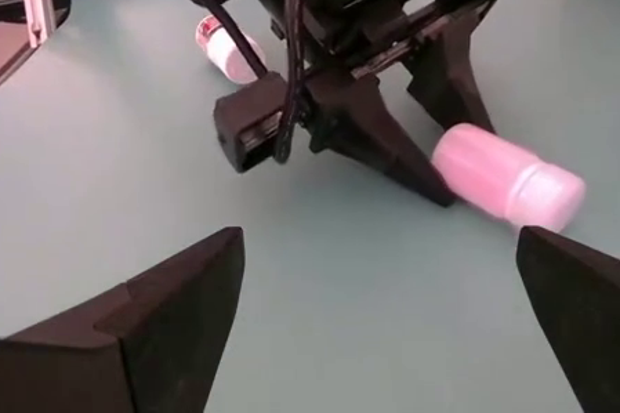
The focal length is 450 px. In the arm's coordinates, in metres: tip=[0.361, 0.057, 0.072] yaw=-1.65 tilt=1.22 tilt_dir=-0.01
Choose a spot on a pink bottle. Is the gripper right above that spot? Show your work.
Pink bottle: at (499, 177)
Going straight down, the gripper lands at: (408, 388)
Error right in the picture: about 0.051 m
Error up in the picture: about 0.075 m
Picture right, in the arm's axes = (cos(yaw), sin(yaw)) = (cos(-1.65), sin(-1.65)) = (-0.079, -0.997)
Picture up, in the arm's axes = (-sin(yaw), cos(yaw)) = (0.997, -0.079)
Move = error right * picture right + error up * picture up = 0.051 * (-0.079, -0.997) + 0.075 * (0.997, -0.079) = (0.071, -0.057) m
New position = tip + move = (0.361, 0.057) + (0.071, -0.057) = (0.432, 0.000) m
Length of the move = sqrt(0.071^2 + (-0.057)^2) = 0.091 m
Lined up (within 0.02 m)? 0.091 >= 0.02, so no
